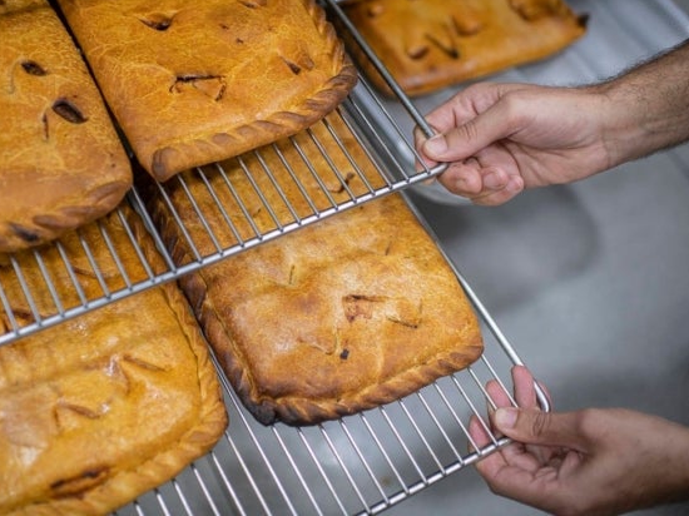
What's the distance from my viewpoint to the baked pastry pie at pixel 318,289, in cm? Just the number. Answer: 79.1
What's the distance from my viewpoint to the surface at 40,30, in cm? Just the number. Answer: 76.9
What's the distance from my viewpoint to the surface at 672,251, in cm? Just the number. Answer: 112.1
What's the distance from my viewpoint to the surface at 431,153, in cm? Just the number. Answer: 79.3
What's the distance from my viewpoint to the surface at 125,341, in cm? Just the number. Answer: 75.2
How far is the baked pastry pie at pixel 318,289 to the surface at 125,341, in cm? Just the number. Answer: 15.0
